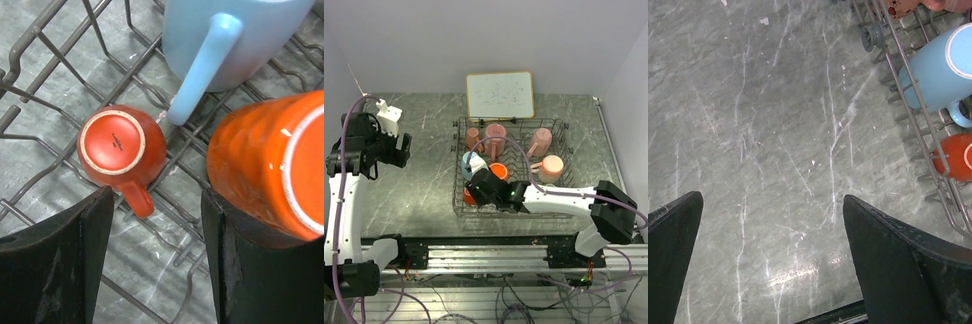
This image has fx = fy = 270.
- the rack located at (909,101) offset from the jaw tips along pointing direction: 216 mm
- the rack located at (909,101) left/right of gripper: right
